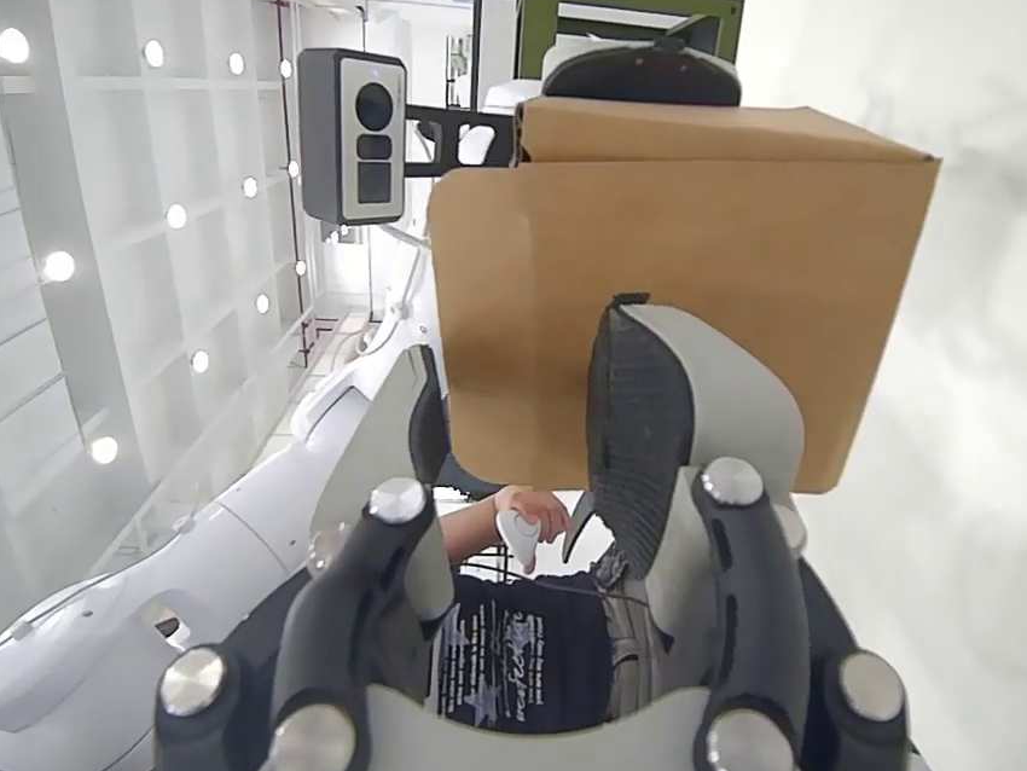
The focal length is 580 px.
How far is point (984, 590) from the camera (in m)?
0.251
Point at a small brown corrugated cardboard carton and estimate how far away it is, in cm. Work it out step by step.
Pixel: (777, 227)
Edge pixels: (438, 288), (895, 308)
Size in the image = sqrt((895 - 438)^2 + (308 - 288)^2) = 457 px
Physical size: about 10.4 cm
Distance = focal length * physical size / size in the image = 580 * 10.4 / 457 = 13.2 cm
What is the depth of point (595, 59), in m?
0.157
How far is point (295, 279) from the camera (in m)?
7.084
